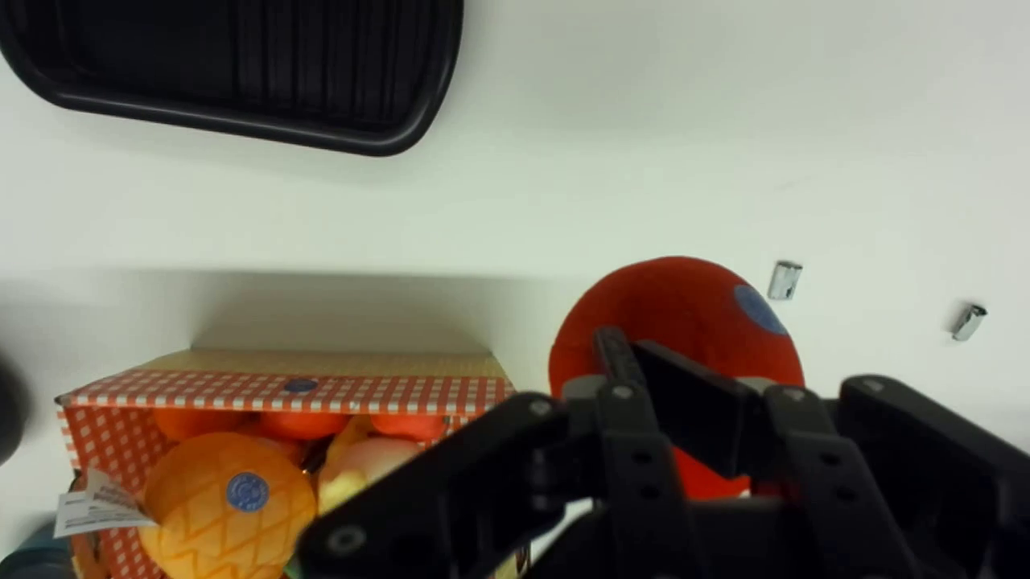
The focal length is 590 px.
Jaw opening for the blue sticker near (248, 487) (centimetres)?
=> About 2.4 centimetres across.
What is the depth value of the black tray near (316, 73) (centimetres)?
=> Somewhere near 35.2 centimetres.
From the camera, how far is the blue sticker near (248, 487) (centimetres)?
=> Depth: 33.6 centimetres.
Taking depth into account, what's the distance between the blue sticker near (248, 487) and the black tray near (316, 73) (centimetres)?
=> Around 24.5 centimetres, point to point.
